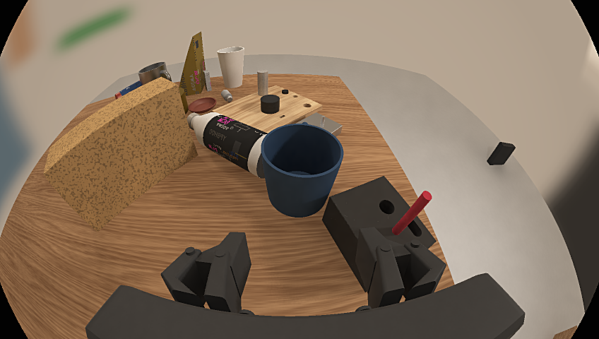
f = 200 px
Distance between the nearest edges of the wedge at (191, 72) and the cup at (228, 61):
5.4 cm
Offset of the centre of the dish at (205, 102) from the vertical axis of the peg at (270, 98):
16.5 cm
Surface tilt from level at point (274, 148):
87°
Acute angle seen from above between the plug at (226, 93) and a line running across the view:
56°
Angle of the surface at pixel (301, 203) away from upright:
4°
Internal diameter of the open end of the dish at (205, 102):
6.4 cm
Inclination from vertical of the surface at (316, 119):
90°
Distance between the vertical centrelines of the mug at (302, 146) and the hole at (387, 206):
10.9 cm
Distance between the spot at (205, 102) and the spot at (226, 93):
5.9 cm
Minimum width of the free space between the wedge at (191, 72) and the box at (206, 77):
1.0 cm
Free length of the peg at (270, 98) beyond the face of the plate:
2.5 cm
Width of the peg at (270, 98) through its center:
3.9 cm
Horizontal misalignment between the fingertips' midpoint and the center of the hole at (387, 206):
12.1 cm
